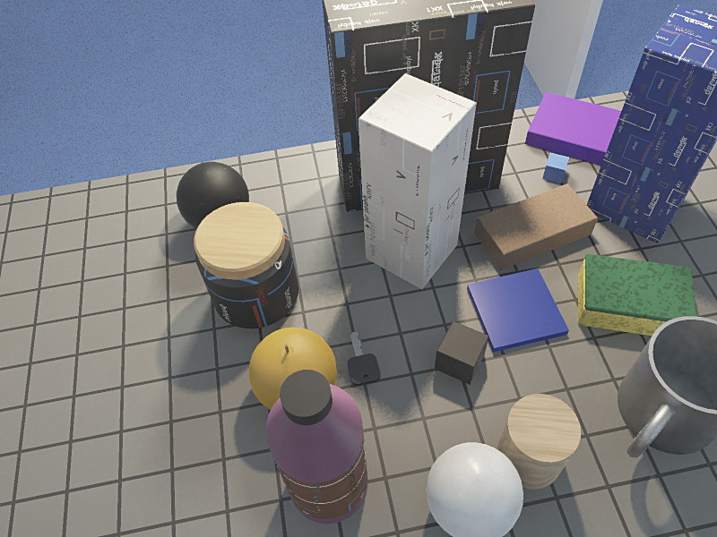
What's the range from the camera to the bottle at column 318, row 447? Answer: about 39 cm
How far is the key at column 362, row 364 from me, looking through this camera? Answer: about 57 cm
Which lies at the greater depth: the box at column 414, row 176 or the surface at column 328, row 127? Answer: the surface at column 328, row 127
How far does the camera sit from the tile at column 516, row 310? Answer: about 59 cm
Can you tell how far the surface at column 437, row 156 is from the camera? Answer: about 48 cm
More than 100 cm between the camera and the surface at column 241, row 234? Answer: no
